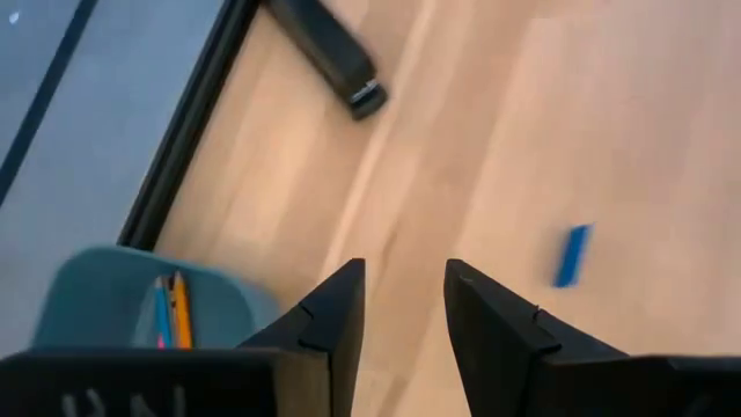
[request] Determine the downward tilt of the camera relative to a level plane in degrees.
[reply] 78°
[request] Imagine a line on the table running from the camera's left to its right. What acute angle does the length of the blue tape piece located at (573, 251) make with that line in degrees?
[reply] 70°
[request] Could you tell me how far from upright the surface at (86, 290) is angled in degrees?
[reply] 11°
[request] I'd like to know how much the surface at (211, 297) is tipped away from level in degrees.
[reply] 6°
